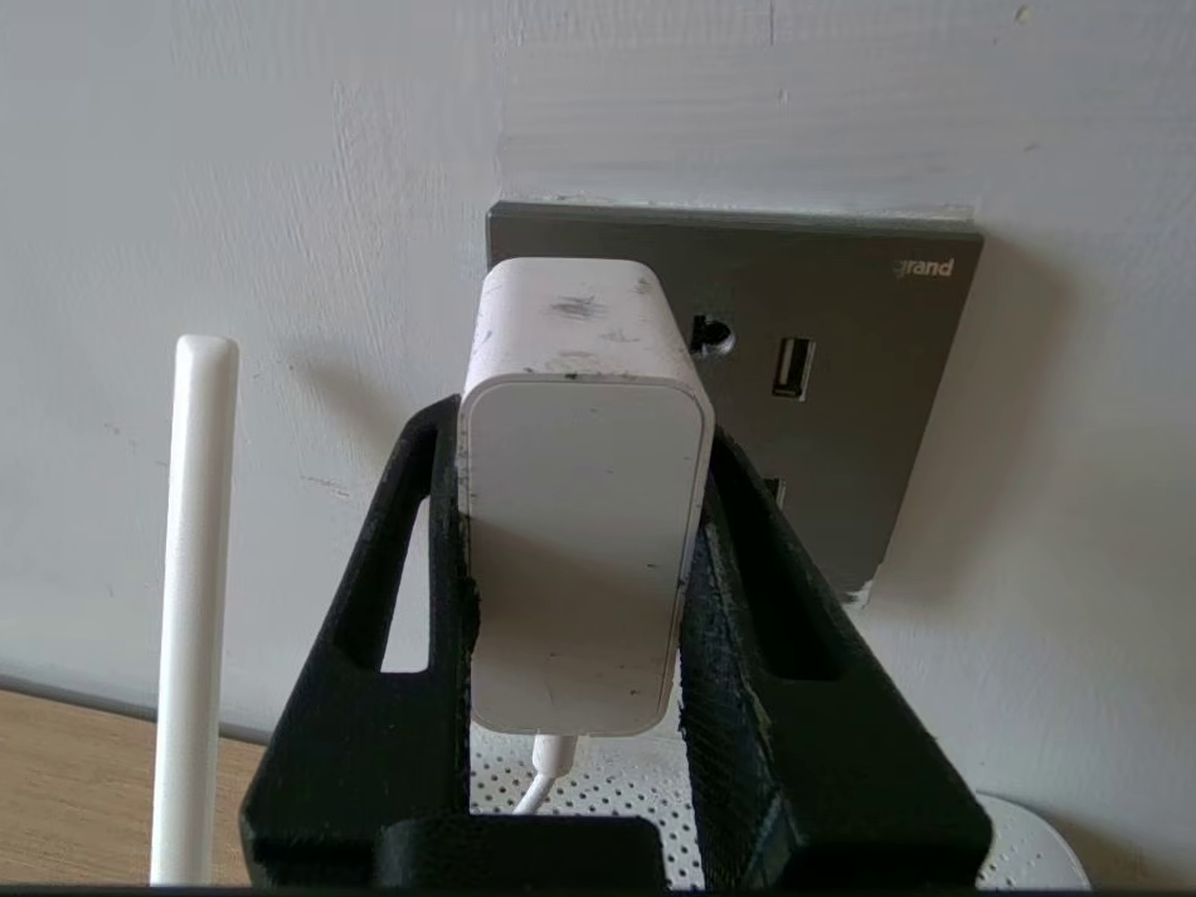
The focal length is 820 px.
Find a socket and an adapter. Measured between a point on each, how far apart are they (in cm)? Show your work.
Socket: pixel (826, 379), depth ≈ 14.7 cm
Adapter: pixel (583, 505), depth ≈ 10.0 cm
Offset in the image plane ≈ 5.3 cm
Depth offset = 14.7 - 10.0 = 4.7 cm
Straight-line distance = √(offset in the image plane² + depth offset²) = √(5.3² + 4.7²) = 7.1 cm
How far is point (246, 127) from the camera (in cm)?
15.7
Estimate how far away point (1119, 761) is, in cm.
18.5
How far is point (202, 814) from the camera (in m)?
0.189
